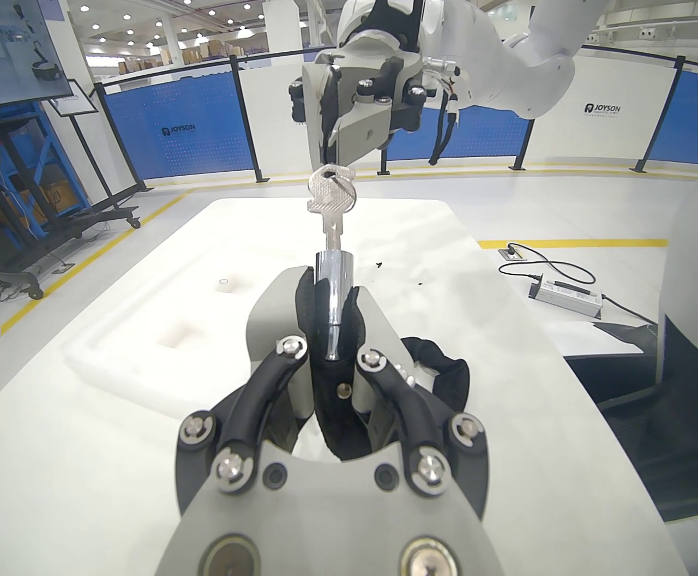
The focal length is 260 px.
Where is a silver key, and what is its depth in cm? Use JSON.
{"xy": [330, 186], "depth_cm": 12.7}
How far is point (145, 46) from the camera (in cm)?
330.9
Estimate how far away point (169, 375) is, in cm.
22.0
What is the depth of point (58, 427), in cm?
21.8
